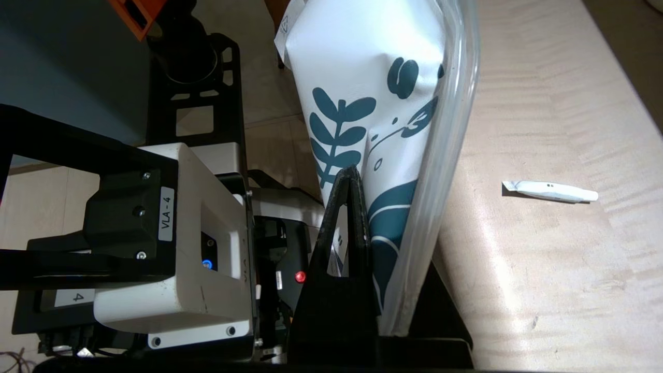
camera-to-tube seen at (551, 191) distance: 27.8 centimetres
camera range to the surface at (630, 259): 26.7 centimetres
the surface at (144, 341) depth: 43.1 centimetres
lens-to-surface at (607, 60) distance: 33.4 centimetres
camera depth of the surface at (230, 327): 43.0 centimetres
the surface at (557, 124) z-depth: 31.2 centimetres
